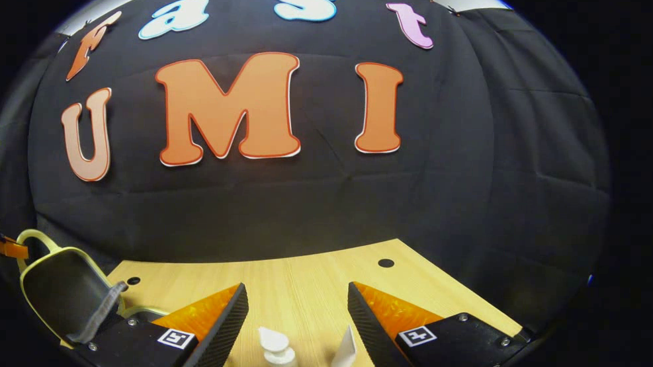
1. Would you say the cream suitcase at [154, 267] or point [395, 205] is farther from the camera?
cream suitcase not found
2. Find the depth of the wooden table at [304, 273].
~571 millimeters
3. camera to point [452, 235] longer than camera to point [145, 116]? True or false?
true
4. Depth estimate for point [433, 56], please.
~556 millimeters
